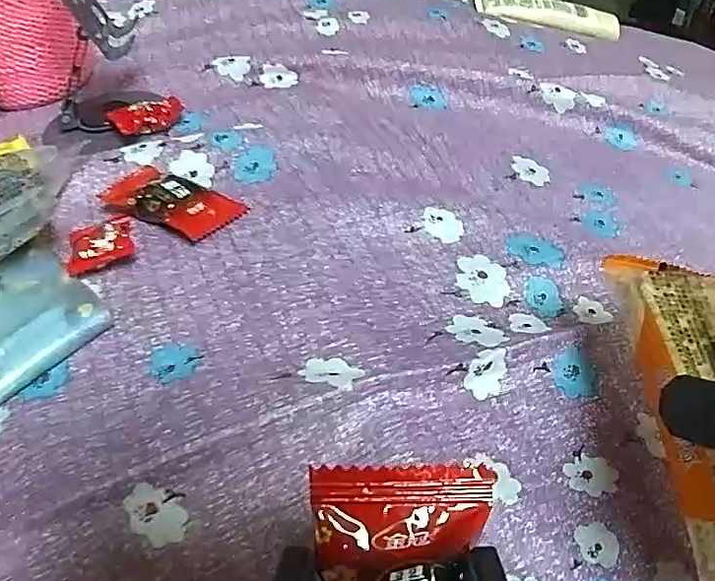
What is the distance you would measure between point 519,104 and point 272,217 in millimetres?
204

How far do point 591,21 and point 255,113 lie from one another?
0.366 m

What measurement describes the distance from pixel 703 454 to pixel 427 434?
9.0 centimetres

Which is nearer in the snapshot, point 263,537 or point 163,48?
point 263,537

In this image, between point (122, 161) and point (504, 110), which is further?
point (504, 110)

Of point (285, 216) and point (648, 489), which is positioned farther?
point (285, 216)

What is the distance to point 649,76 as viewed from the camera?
1.551 feet

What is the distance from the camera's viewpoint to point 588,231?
29.7 centimetres

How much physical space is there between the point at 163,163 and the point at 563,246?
0.666 ft

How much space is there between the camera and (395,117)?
0.353 metres

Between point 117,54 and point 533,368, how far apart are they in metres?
0.265

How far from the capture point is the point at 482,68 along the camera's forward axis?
1.375ft

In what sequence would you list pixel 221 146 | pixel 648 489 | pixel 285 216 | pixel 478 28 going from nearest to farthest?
pixel 648 489
pixel 285 216
pixel 221 146
pixel 478 28

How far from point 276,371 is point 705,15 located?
332.5cm

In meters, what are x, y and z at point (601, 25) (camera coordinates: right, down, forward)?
(0.227, -0.268, 0.517)

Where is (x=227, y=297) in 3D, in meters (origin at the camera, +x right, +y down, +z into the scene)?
(-0.051, 0.002, 0.238)

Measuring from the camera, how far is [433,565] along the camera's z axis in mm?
109

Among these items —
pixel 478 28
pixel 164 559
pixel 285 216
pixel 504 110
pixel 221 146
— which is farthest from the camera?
pixel 478 28

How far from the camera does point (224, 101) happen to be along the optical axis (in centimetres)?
35.1

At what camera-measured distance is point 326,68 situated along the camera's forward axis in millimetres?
388

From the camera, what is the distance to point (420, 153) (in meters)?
0.327

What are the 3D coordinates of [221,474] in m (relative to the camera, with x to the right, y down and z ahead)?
(-0.044, 0.057, 0.182)

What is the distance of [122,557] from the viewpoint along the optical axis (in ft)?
0.524
